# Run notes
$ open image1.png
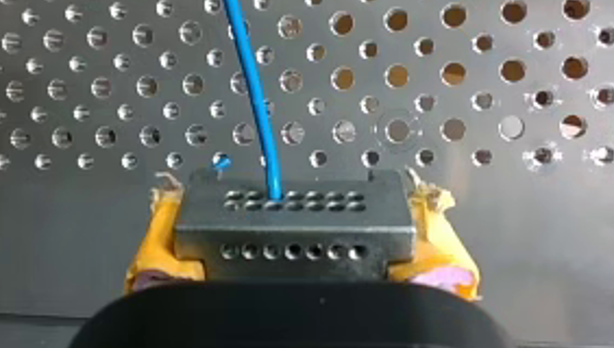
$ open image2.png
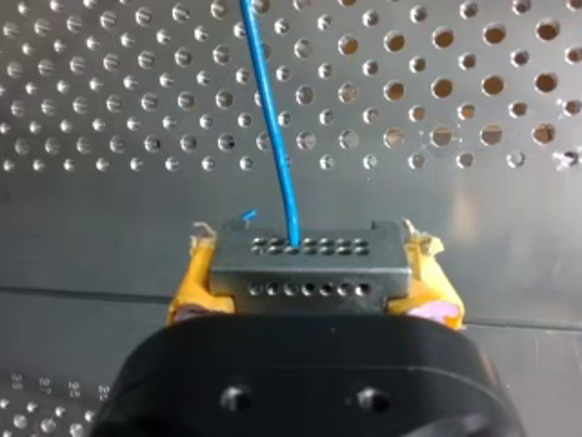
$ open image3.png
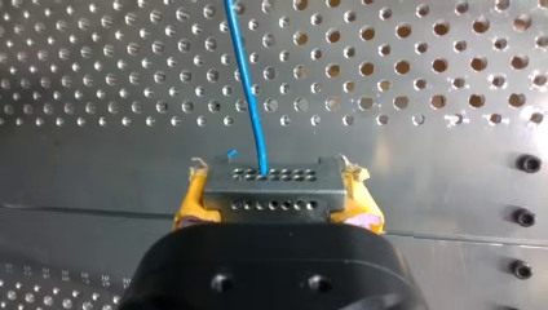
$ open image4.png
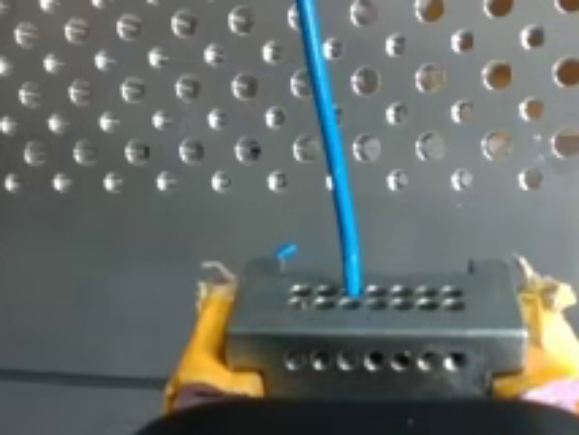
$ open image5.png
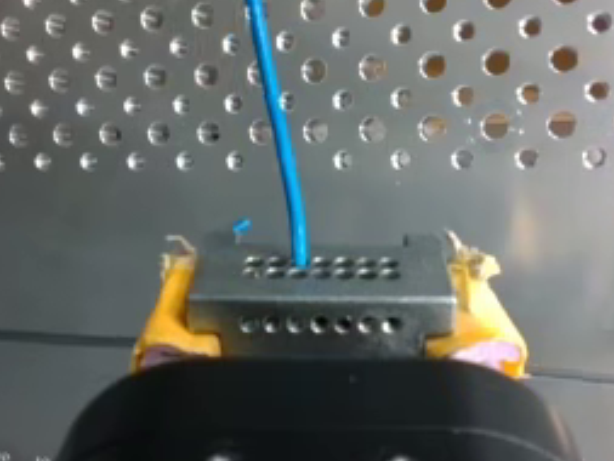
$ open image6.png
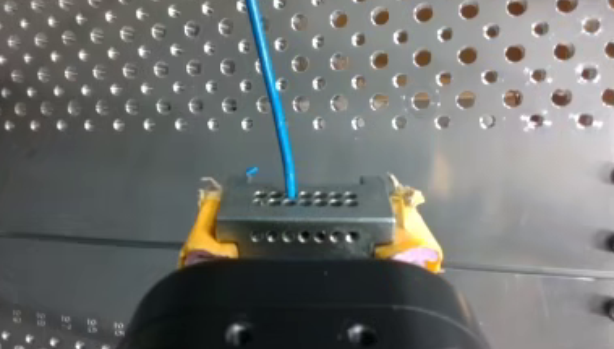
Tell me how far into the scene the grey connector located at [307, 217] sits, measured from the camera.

Approximately 117 mm.

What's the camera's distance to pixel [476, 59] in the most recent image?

Approximately 240 mm.

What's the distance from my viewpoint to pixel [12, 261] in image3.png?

Approximately 340 mm.

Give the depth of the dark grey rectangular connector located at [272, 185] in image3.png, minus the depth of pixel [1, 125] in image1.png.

-151 mm.

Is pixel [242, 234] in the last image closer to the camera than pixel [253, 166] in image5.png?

Yes.

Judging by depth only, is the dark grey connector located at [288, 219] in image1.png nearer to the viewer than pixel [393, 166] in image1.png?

Yes.

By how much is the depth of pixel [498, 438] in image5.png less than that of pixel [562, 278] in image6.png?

162 mm.

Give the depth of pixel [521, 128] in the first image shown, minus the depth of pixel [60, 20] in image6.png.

-43 mm.

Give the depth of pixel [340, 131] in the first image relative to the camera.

Approximately 268 mm.

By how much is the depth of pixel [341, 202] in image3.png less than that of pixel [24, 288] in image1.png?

161 mm.

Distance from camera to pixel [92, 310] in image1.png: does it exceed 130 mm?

Yes.

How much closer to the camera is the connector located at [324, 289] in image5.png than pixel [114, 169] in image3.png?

172 mm.

